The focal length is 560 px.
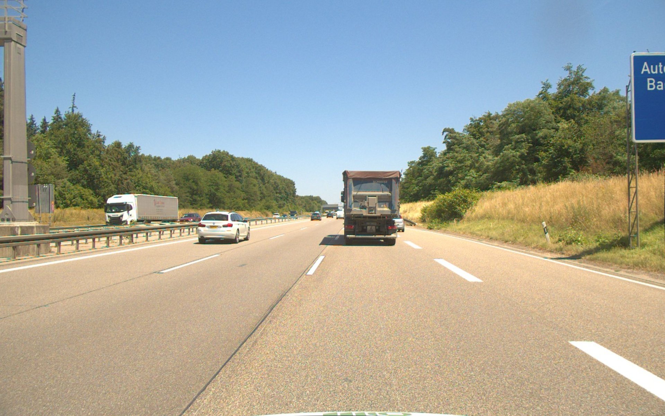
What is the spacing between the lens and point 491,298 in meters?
10.1

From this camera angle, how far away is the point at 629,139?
18.2 metres

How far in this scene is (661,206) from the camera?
66.3 feet

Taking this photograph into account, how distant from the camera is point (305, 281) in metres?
12.6

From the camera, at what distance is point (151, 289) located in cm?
1114

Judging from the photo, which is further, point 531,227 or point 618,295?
point 531,227

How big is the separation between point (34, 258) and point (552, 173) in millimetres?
43473

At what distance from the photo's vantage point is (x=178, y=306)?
9.16 meters

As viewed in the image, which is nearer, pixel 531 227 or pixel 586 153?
pixel 531 227

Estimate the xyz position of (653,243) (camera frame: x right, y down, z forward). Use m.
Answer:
(9.41, 1.10, 16.70)

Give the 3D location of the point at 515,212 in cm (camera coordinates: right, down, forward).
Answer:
(1105, 45, 3480)

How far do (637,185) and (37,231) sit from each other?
23258 mm

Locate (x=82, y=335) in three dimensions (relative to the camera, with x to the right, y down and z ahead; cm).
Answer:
(-324, 158, 710)

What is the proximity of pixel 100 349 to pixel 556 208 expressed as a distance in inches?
1036

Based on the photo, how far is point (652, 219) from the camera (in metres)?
20.0

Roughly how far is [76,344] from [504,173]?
73323 mm

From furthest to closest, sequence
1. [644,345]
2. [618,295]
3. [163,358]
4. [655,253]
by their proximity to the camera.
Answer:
[655,253] → [618,295] → [644,345] → [163,358]

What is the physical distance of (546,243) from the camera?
2331 cm

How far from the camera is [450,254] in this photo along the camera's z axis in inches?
826

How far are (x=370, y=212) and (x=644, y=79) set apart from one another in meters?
11.5

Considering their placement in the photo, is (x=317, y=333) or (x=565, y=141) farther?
(x=565, y=141)

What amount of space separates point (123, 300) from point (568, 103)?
70.1 meters

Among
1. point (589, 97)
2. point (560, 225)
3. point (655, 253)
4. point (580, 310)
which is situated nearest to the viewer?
point (580, 310)
